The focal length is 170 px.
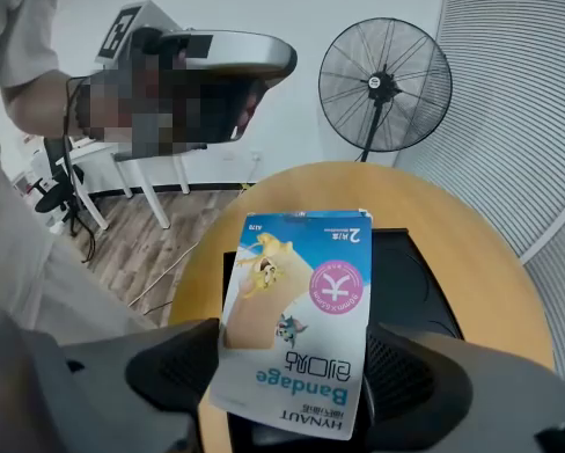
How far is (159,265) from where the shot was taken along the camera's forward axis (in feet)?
3.41

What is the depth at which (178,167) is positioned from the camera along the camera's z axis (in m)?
1.42

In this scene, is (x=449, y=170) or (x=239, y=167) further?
(x=239, y=167)

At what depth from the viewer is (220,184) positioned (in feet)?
5.28

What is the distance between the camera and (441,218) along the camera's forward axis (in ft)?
1.30

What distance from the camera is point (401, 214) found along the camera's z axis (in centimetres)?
39.1

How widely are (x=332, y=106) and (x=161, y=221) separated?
149.2 centimetres

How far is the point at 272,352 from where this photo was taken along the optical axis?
3.13 inches

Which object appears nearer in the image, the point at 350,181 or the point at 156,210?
the point at 350,181

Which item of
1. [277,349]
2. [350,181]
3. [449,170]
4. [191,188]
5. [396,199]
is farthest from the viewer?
[191,188]

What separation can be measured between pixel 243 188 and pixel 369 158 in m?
1.15

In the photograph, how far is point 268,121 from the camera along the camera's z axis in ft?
4.15

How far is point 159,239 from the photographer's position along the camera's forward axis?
1202mm

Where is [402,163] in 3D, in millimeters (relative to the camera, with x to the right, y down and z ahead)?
(909, -496, 1141)

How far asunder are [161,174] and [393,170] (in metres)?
1.87

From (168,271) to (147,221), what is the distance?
64.3 centimetres

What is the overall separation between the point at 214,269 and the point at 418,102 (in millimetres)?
1190

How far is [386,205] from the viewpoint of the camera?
416 millimetres

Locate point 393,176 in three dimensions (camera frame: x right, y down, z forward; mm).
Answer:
(392, -184, 549)

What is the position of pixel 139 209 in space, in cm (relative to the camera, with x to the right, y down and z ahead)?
(-140.6, -19.2, 146.5)

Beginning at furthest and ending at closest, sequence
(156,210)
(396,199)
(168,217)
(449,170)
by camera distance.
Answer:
(168,217), (156,210), (449,170), (396,199)

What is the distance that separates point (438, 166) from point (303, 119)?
99.7 centimetres
